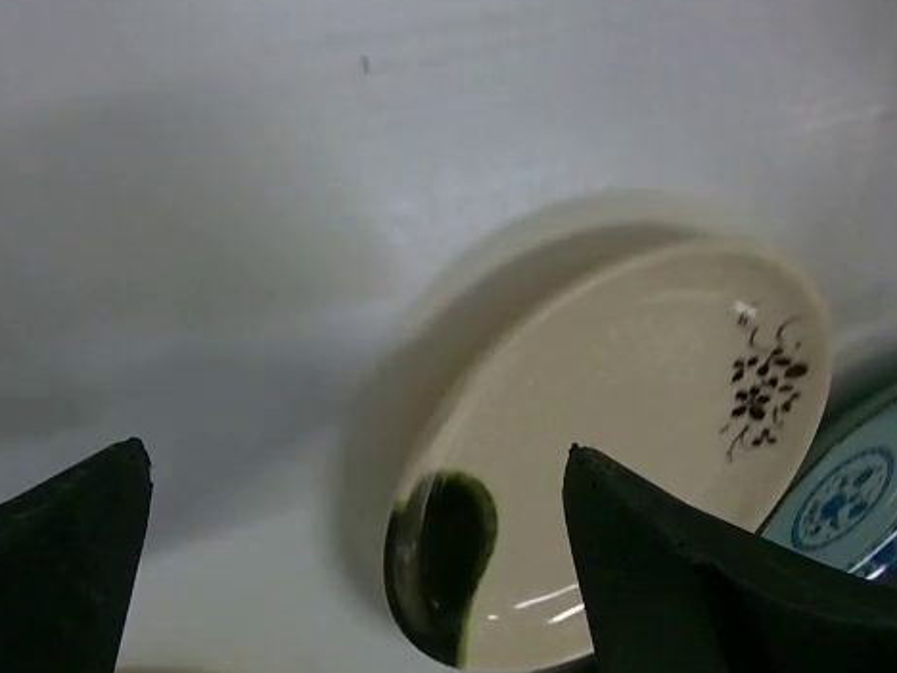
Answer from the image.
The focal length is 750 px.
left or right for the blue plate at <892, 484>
Right.

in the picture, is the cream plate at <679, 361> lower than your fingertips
No.

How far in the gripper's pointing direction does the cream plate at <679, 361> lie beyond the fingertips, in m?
0.064 m.

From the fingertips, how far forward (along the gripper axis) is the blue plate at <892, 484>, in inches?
3.3 in.

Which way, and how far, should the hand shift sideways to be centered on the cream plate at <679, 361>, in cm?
9.2 cm to the right.

